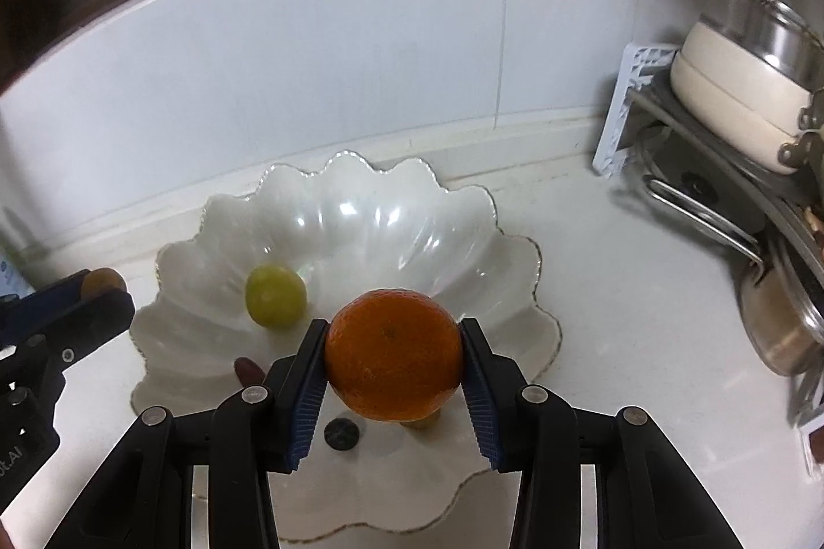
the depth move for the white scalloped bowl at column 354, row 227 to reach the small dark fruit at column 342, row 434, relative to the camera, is closer
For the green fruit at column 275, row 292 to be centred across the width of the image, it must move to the right.
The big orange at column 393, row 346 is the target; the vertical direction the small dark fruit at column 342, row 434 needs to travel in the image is up.
